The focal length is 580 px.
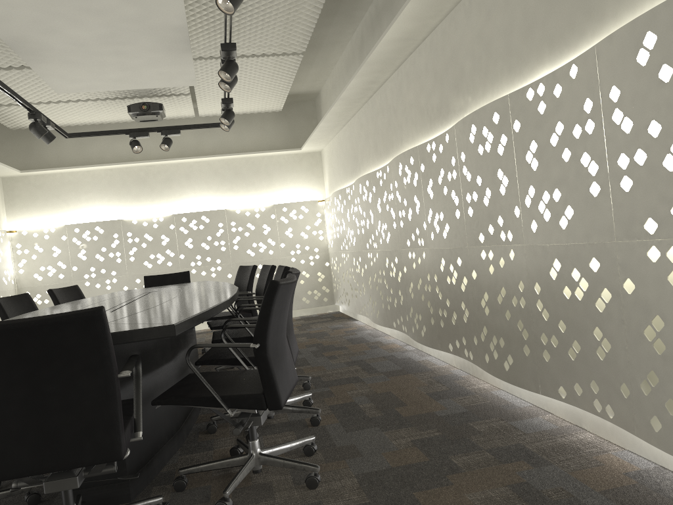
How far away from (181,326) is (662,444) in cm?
157

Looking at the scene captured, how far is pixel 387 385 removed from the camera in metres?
3.39

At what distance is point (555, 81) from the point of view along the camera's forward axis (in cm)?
219

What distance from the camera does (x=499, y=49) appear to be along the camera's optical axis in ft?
8.77

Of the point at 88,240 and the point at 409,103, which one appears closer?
the point at 409,103

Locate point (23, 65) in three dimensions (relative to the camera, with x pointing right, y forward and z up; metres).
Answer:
(-2.68, 4.99, 1.60)

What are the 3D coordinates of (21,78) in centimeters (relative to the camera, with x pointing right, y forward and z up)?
(-259, 478, 143)

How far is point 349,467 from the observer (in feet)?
7.30

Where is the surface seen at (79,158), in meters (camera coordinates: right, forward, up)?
(-2.99, 6.78, 1.09)

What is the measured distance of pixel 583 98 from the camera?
6.62 ft

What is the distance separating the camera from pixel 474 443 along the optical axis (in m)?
2.33

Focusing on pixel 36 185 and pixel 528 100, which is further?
pixel 36 185

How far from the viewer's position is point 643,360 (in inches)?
73.2

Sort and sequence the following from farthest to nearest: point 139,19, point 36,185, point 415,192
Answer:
point 36,185
point 415,192
point 139,19

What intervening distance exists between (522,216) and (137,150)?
12.9 feet

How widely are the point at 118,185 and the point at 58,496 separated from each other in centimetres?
513

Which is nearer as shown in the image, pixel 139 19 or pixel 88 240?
pixel 139 19

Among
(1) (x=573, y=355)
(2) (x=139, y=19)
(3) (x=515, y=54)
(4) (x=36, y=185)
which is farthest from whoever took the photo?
(4) (x=36, y=185)

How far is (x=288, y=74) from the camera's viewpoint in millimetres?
5520

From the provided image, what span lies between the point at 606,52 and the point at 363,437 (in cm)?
177

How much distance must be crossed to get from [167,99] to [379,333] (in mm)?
3163

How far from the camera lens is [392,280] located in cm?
456

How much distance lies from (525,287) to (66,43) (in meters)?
2.81
